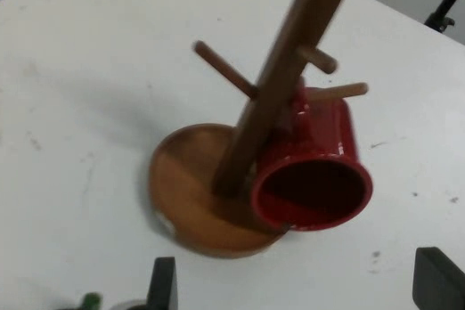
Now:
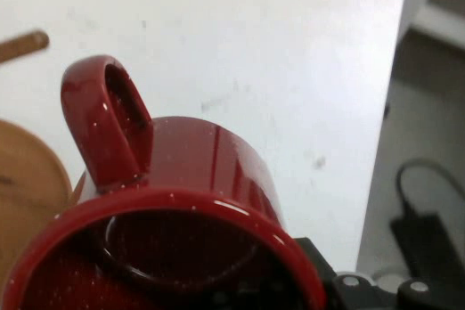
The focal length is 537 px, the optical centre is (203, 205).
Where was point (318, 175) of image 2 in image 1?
[453, 208]
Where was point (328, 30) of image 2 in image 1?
[458, 106]
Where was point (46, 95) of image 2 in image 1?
hidden
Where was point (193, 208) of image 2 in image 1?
moved
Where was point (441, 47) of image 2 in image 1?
out of view
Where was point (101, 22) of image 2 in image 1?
hidden
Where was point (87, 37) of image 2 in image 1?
hidden
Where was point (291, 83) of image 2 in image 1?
[433, 139]
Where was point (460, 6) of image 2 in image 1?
out of view
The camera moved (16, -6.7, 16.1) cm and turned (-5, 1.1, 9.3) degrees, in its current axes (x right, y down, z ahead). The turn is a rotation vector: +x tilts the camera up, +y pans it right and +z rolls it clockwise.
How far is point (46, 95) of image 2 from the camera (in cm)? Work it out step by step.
In image 1: hidden, so can't triangulate
Depth ≈ 42.1 cm
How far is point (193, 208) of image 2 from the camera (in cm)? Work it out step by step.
In image 1: it moved, so can't triangulate
Depth ≈ 13.3 cm
